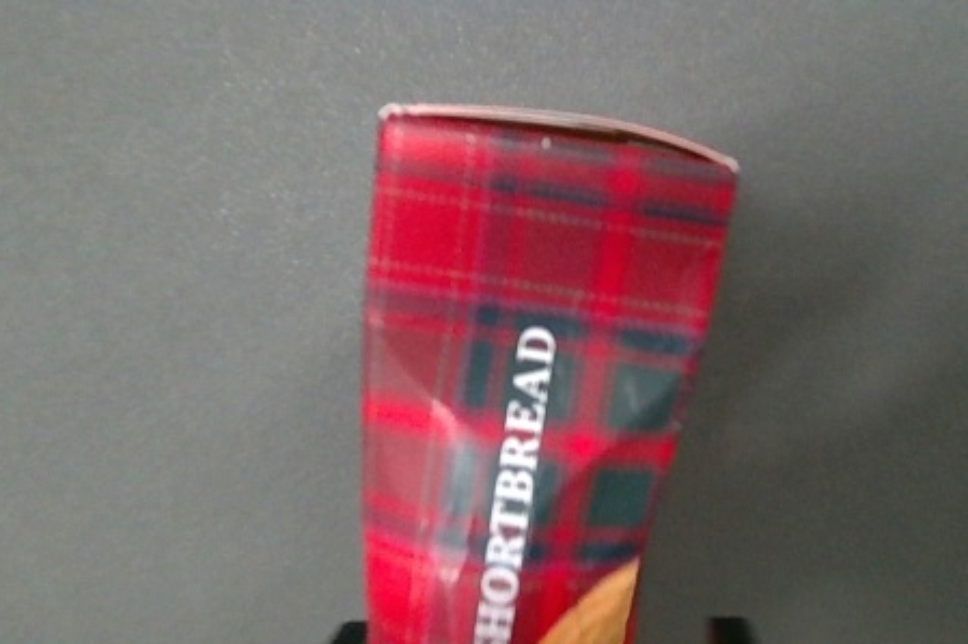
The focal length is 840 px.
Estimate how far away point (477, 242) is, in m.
0.102
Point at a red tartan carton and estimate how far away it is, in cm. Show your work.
Position in the image: (542, 386)
Endpoints: (362, 489), (652, 511)
Apparent size = sqrt((652 - 362)**2 + (511 - 489)**2) = 291 px
Actual size ~ 4.0 cm
Distance from the camera = focal length * actual size / apparent size = 840 * 4.0 / 291 = 11.5 cm
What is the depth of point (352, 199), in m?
0.195
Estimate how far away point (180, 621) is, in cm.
22.2
